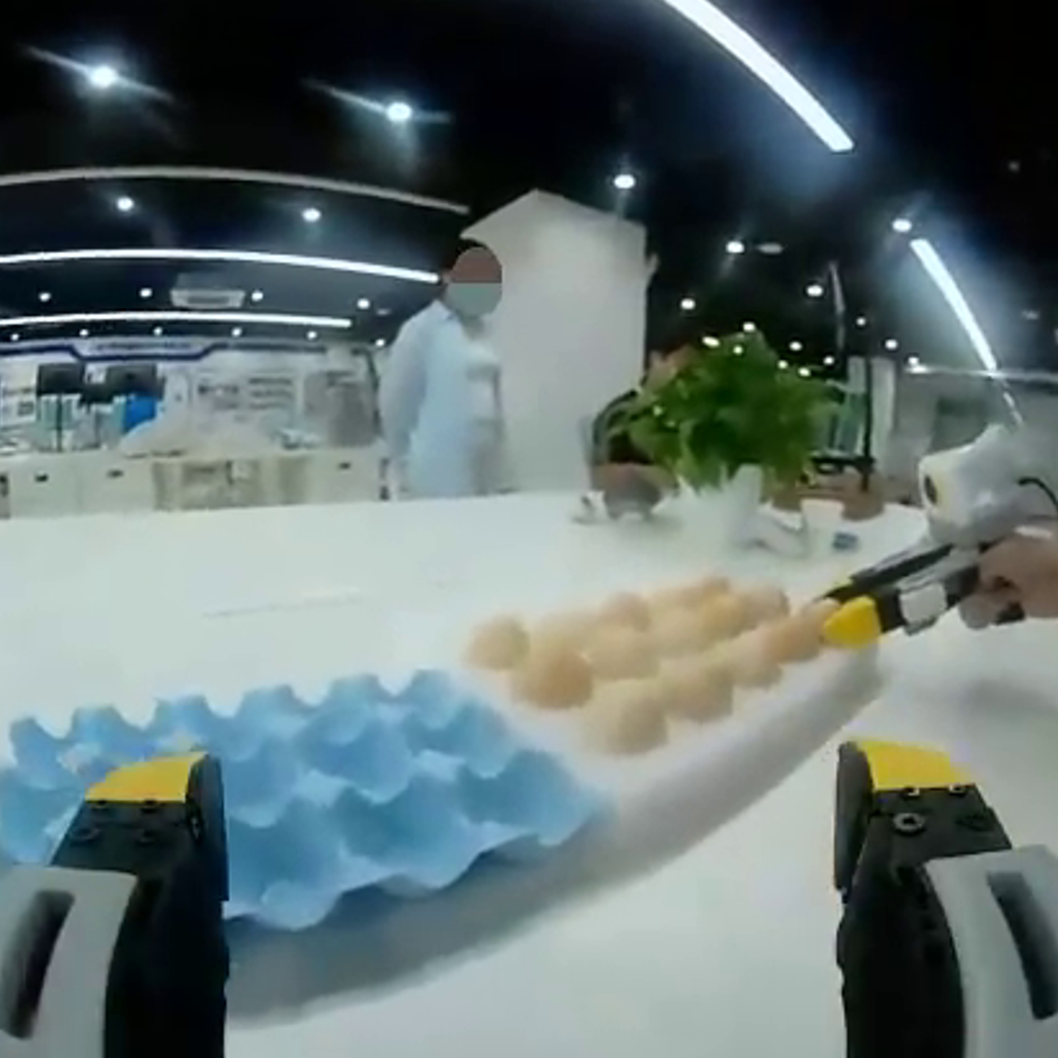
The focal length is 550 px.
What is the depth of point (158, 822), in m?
0.067
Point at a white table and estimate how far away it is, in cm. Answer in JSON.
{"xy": [137, 611], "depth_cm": 40.2}
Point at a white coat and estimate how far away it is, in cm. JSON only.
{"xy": [441, 392], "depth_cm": 178.5}
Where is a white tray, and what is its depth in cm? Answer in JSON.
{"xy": [768, 732], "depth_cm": 23.3}
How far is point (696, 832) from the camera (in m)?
0.192
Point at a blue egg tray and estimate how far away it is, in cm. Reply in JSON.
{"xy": [305, 778], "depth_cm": 16.8}
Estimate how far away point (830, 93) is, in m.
1.978
